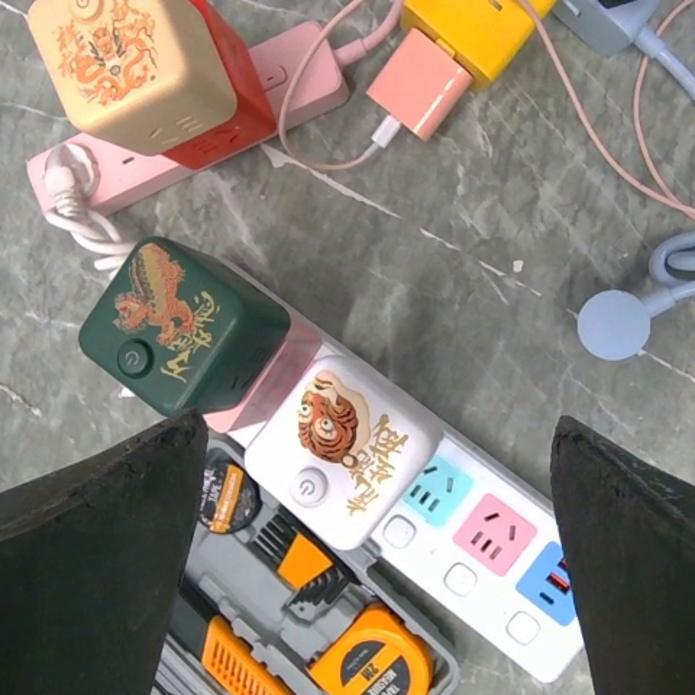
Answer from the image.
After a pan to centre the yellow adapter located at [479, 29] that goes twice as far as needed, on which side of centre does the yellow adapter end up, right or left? left
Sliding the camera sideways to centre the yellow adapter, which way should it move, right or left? right
